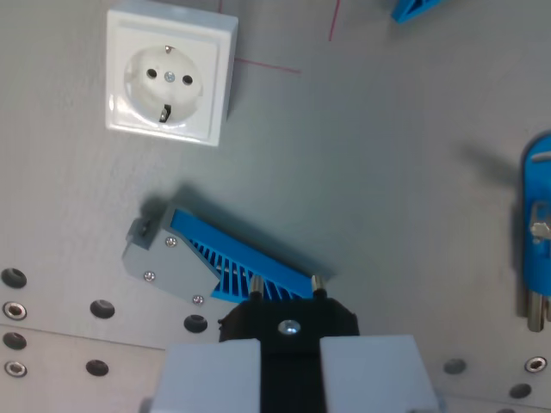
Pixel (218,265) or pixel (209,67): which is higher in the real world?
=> pixel (209,67)
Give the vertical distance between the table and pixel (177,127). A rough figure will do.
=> roughly 2 inches
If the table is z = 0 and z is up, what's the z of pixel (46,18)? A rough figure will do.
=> roughly 0 inches
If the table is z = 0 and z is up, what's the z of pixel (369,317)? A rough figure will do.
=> roughly 0 inches
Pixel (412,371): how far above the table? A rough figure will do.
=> roughly 10 inches
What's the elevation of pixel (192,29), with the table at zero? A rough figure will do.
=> roughly 2 inches
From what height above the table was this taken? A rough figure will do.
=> roughly 12 inches
